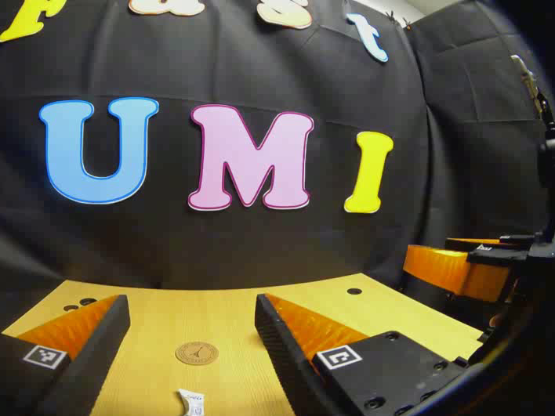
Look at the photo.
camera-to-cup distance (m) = no cup visible
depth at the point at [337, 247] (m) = 0.846
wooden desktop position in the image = [226, 323]
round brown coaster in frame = yes
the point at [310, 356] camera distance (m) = 0.090
